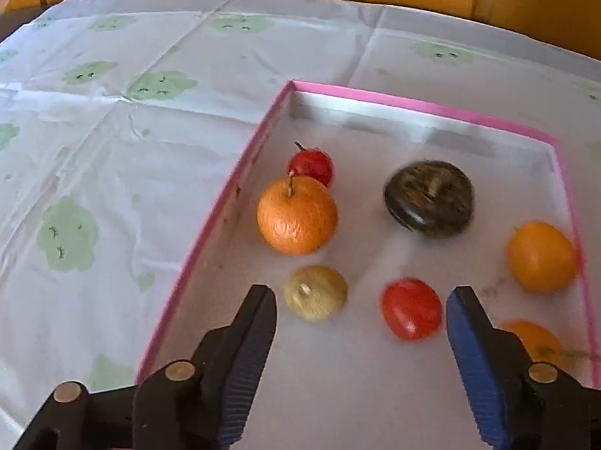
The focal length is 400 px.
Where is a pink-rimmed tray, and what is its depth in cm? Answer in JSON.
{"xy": [227, 204], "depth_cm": 19.2}
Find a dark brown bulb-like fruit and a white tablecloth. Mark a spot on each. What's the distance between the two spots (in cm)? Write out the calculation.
Dark brown bulb-like fruit: pixel (429, 199), depth ≈ 20.4 cm
White tablecloth: pixel (70, 139), depth ≈ 25.8 cm
Gap in the image plane ≈ 27.2 cm
Depth gap = 25.8 − 20.4 = 5.4 cm
Distance = √(gap in the image plane² + depth gap²) = √(27.2² + 5.4²) = 27.7 cm
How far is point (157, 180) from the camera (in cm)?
23.4
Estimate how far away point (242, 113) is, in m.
0.281
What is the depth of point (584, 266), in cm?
17.9
